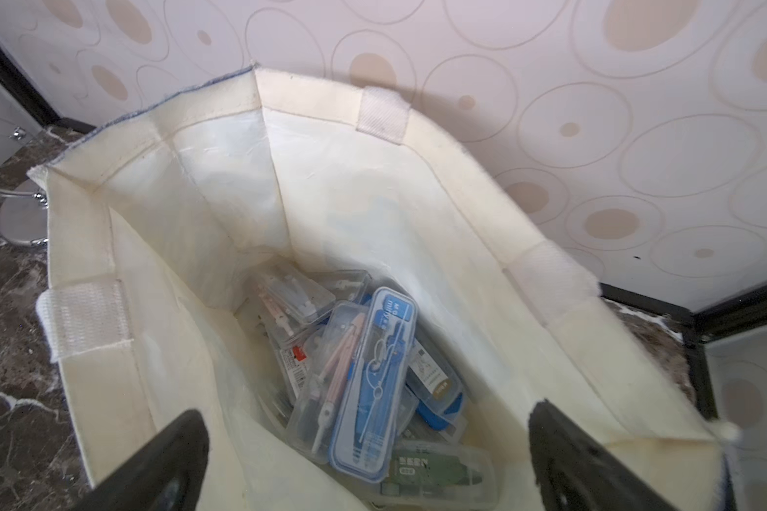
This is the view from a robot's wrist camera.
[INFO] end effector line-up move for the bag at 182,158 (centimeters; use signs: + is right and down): [-14.9, -2.3]
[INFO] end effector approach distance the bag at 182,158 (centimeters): 19.6
